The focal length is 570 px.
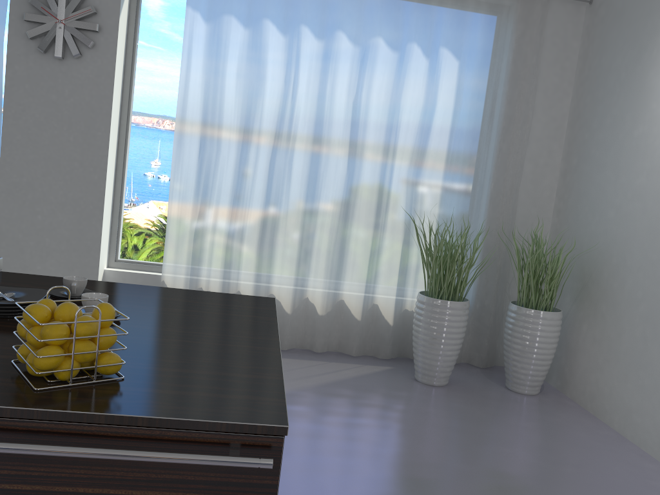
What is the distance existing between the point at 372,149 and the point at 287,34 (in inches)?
42.8

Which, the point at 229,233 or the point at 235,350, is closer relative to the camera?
the point at 235,350

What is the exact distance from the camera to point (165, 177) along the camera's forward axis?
15.0 feet

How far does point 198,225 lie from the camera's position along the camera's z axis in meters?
4.42

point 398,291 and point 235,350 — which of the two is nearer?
point 235,350

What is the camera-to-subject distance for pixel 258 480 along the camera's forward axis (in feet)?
3.78

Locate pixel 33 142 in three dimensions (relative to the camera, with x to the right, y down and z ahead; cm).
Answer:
(-216, -77, 416)

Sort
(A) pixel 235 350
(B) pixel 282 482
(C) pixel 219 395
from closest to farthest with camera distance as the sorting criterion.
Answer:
(C) pixel 219 395
(A) pixel 235 350
(B) pixel 282 482

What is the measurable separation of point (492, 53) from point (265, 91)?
182 centimetres

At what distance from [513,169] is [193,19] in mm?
2759

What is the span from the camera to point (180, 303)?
82.5 inches

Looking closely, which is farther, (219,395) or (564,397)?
(564,397)

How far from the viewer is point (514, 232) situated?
14.3ft

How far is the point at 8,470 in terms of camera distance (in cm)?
109

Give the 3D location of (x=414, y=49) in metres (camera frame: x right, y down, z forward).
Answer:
(0.66, -1.56, 4.51)

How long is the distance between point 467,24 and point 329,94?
1.21 meters

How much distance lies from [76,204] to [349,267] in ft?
7.01

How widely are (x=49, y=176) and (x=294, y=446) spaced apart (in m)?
2.73

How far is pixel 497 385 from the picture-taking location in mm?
4404

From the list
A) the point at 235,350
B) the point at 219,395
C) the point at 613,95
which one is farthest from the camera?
the point at 613,95

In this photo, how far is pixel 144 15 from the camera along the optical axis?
441 centimetres

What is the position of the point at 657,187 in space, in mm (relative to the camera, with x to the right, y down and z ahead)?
(2060, -379, 3599)

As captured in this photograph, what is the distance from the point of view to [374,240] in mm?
4595
